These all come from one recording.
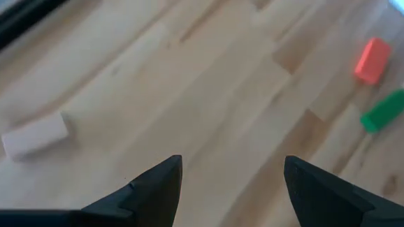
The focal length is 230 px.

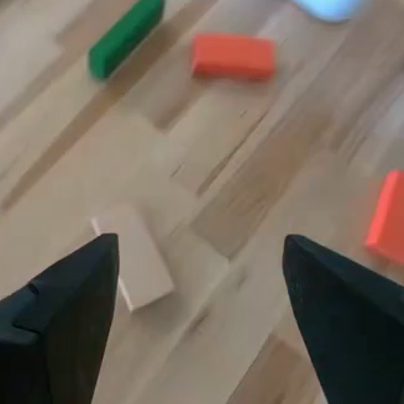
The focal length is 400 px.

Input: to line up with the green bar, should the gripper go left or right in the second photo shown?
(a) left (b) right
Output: (a) left
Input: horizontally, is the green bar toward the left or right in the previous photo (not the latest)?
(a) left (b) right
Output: (b) right
